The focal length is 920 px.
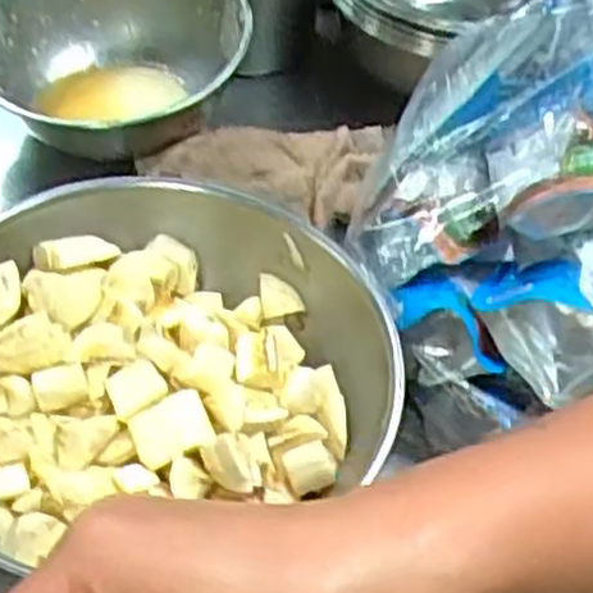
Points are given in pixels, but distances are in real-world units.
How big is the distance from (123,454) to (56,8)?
13.93 inches

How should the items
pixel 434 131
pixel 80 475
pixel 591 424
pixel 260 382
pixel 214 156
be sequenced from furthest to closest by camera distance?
pixel 214 156 → pixel 434 131 → pixel 260 382 → pixel 80 475 → pixel 591 424

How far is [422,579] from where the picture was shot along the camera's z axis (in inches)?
9.77

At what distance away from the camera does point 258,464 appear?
0.400 m

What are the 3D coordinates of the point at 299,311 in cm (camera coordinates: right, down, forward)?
(0.1, 0.8, 46.6)

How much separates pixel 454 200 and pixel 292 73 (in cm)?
28.6

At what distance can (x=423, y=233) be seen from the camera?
438 millimetres

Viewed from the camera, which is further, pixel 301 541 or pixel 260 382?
pixel 260 382

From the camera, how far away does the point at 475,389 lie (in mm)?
430

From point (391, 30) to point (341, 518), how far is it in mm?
392

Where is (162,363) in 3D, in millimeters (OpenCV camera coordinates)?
(-59, 29, 402)

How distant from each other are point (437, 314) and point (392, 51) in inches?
9.30

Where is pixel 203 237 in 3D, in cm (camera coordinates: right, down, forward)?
(-4.8, -3.0, 47.7)

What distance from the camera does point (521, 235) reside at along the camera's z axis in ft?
1.433

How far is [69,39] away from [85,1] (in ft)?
0.088

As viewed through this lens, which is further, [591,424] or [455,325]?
[455,325]

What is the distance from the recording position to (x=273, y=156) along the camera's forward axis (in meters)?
0.564

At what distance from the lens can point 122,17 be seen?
2.081ft

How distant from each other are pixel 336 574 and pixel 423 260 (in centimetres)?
23.2

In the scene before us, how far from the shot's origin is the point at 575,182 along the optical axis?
417 millimetres

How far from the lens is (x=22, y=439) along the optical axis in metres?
0.390

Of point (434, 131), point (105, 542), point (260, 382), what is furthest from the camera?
point (434, 131)
